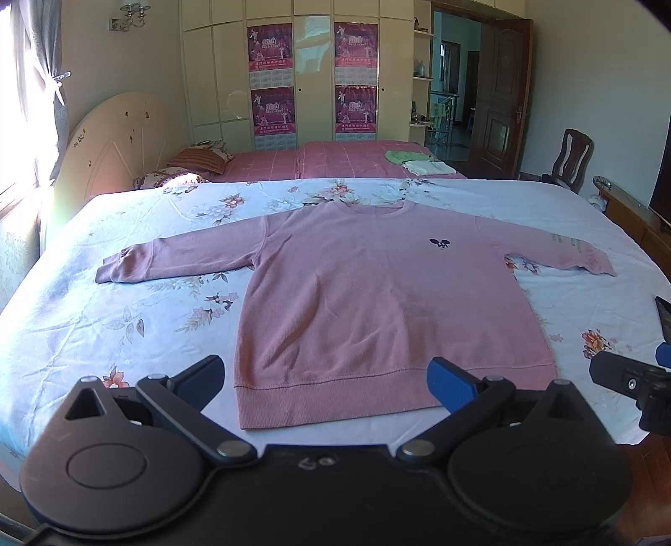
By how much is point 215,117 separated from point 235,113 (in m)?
0.19

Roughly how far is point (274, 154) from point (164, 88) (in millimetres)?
1067

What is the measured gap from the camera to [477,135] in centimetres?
325.8

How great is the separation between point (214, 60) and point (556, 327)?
116.80 inches

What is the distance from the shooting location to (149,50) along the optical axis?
4.787 feet

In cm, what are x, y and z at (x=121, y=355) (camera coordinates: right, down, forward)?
(-32.1, 10.8, 40.0)

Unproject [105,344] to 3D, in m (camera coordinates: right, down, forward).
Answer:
(-0.366, 0.097, 0.412)

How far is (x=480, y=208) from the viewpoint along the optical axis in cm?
75.9

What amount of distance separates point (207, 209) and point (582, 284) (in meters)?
0.93

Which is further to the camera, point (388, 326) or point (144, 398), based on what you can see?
point (388, 326)

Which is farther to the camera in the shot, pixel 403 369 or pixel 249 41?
pixel 249 41

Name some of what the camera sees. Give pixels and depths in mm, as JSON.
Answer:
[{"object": "pink long-sleeved sweatshirt", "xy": [378, 303], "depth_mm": 485}, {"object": "floral bedsheet", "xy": [126, 319], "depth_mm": 458}, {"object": "headboard", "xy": [109, 151], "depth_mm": 1197}]

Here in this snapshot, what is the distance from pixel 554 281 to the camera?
524mm

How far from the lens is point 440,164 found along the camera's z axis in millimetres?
1748

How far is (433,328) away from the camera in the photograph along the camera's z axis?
1.449ft

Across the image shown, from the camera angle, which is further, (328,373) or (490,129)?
(490,129)

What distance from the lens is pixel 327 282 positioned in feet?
1.74

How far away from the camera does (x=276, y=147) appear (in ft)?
8.80
